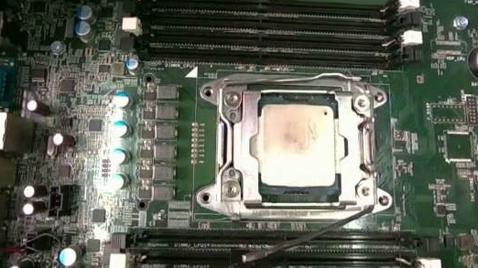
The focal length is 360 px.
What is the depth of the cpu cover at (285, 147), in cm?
18.8
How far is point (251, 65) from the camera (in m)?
0.198
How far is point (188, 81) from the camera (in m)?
0.196
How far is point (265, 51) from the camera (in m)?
0.199
